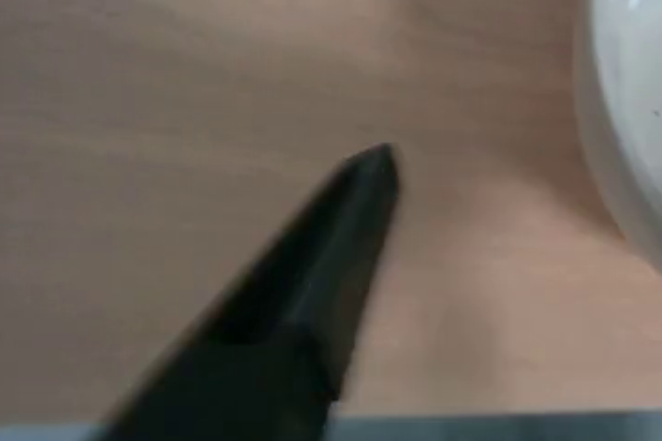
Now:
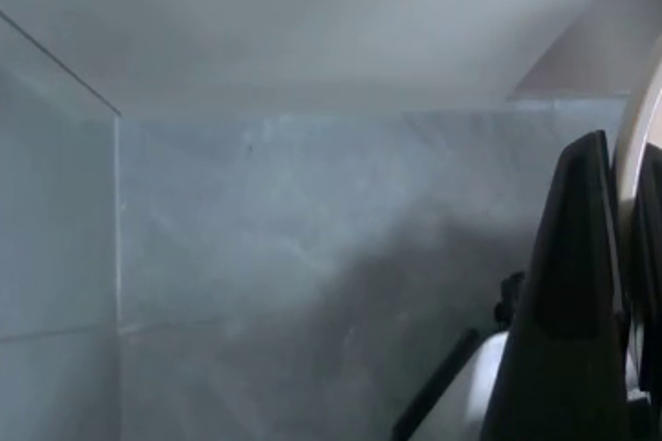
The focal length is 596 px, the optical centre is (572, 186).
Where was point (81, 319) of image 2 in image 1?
out of view
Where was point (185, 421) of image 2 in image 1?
out of view
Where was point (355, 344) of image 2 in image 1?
out of view
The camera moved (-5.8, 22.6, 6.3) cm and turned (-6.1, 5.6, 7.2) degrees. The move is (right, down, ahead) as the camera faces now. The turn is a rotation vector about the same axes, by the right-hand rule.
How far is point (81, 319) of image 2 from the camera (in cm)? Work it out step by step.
Same point in image 1: out of view, so can't triangulate
Estimated depth ~ 56.1 cm
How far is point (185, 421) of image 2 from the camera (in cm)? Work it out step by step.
Same point in image 1: out of view, so can't triangulate
Estimated depth ~ 66.9 cm
